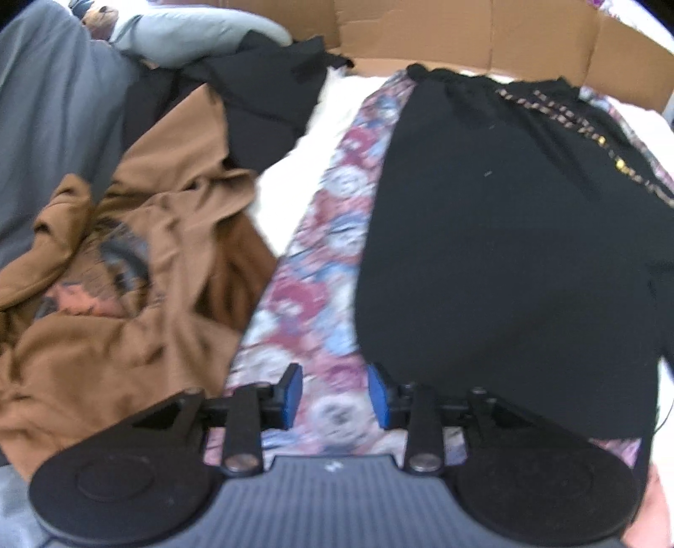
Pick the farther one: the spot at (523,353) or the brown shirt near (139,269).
The brown shirt near (139,269)

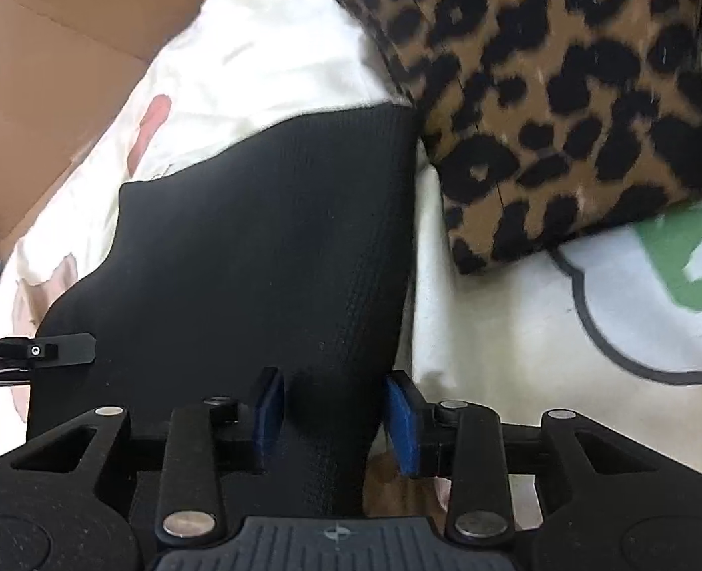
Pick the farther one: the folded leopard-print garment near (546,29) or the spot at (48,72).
The spot at (48,72)

